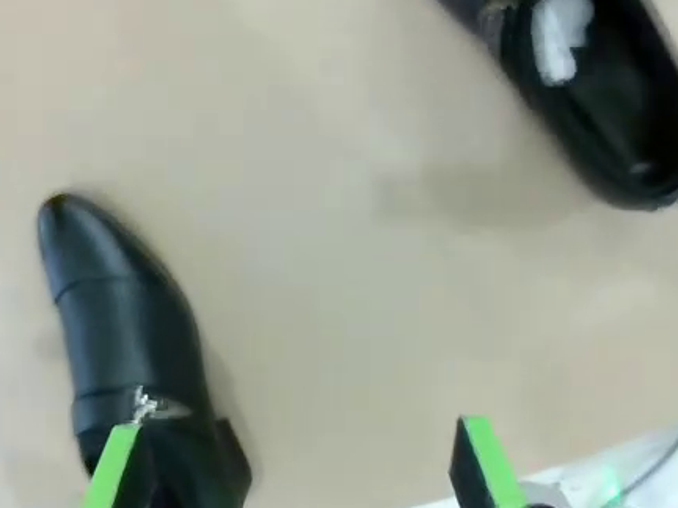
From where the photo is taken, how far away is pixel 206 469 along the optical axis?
344 millimetres

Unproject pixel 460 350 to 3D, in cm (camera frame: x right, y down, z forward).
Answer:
(7.9, 6.2, 36.0)

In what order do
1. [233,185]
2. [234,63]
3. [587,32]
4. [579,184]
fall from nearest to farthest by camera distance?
[587,32] → [579,184] → [234,63] → [233,185]

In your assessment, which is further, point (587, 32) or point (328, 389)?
point (328, 389)

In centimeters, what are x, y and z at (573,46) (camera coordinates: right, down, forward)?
(12.2, -10.7, 26.4)

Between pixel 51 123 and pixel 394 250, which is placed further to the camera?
pixel 51 123

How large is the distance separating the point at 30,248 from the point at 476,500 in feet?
1.355

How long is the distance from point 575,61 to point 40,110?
361mm

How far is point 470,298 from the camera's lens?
0.349m

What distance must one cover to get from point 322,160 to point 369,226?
0.049 meters

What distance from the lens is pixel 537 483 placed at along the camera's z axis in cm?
51.5

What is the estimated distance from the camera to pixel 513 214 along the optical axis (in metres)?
0.329

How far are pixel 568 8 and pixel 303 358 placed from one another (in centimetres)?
27.5

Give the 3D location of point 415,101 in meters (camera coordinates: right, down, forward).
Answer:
(0.045, -0.089, 0.324)

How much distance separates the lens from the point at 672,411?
33.9 centimetres

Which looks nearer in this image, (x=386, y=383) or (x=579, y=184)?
(x=579, y=184)

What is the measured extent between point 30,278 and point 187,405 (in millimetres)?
185

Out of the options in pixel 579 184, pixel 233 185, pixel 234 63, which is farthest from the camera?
pixel 233 185

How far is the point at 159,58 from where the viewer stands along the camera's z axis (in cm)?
34.7

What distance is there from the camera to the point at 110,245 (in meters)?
0.361

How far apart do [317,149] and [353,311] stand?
106 mm

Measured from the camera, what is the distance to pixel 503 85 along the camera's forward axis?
31.0 centimetres

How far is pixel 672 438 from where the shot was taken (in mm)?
461
